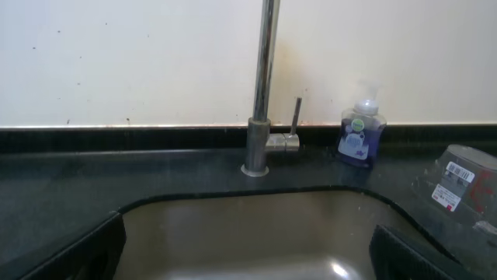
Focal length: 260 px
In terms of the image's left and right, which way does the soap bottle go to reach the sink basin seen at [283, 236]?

left

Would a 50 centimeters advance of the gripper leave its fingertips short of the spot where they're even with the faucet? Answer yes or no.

no

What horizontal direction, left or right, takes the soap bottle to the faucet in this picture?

left

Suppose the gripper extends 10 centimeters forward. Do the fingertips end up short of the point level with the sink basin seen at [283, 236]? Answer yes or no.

yes

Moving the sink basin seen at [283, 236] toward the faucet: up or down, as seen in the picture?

up

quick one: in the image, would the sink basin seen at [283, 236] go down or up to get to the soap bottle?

up

